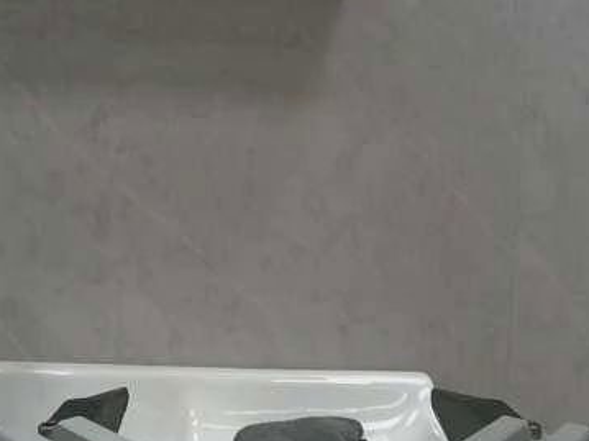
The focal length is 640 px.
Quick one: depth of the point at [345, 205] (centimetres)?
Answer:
58.4 cm
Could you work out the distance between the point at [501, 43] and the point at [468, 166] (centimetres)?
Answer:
11.3 cm
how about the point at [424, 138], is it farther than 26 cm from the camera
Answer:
yes
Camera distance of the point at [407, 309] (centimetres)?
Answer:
59.5 cm
